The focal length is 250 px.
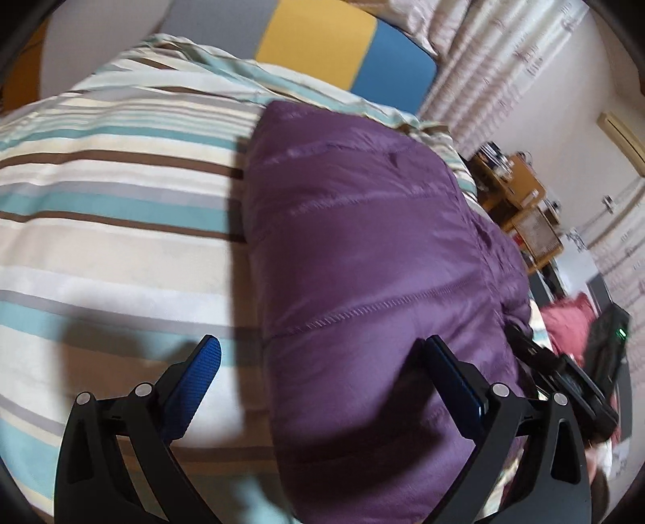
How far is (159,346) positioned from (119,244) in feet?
0.269

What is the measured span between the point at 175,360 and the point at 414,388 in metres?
0.128

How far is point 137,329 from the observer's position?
0.377ft

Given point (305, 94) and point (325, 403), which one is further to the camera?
point (305, 94)

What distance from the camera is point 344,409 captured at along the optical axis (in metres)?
0.095

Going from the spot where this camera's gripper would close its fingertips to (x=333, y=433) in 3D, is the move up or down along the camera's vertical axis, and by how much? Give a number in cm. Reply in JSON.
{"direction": "down", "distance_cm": 3.6}

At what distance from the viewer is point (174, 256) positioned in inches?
5.95

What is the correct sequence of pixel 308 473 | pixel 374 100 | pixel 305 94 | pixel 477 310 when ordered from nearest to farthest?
1. pixel 308 473
2. pixel 477 310
3. pixel 305 94
4. pixel 374 100

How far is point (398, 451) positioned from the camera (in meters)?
0.083

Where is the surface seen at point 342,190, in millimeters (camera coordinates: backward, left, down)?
(-146, -12, -48)

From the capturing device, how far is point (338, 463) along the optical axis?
0.083 m

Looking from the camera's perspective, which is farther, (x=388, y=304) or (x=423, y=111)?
(x=423, y=111)

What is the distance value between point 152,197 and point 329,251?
15.9cm

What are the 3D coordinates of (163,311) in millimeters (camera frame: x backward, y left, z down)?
(-129, 98, 26)

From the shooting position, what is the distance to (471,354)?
4.64 inches

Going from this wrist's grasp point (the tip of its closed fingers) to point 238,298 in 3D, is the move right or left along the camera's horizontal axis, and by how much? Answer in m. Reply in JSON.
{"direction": "left", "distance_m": 0.056}

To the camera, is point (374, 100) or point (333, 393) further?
point (374, 100)

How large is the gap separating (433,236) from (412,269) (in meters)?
0.037

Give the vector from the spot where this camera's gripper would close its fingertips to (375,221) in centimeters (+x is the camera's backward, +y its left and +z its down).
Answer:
(-0.8, -3.0, -6.2)

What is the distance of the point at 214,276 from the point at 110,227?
0.316ft

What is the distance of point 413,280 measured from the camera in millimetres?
126

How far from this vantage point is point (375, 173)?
16.0 cm

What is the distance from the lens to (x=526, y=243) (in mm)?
1351

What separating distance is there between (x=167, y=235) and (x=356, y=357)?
0.153m

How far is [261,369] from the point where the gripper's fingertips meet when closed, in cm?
4.6

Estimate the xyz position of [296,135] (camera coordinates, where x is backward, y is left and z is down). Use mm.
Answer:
(-177, 21, -106)

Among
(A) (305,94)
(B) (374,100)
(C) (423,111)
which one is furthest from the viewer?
(C) (423,111)
